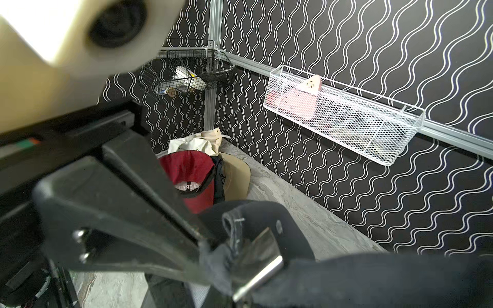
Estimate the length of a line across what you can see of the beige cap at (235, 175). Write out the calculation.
Actual size ≈ 9.9 cm
Endpoints: (225, 176), (250, 174)
Apparent size = √((250 − 225)² + (176 − 174)²) = 25 px
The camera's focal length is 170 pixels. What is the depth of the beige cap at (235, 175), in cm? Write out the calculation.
Depth = focal length × actual size / apparent size = 170 × 9.9 / 25 = 67.3 cm
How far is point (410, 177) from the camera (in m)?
0.511
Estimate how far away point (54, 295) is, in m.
0.377
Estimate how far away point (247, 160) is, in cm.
85.5
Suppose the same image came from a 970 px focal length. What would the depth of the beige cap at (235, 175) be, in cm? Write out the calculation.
Depth = focal length × actual size / apparent size = 970 × 9.9 / 25 = 384.1 cm
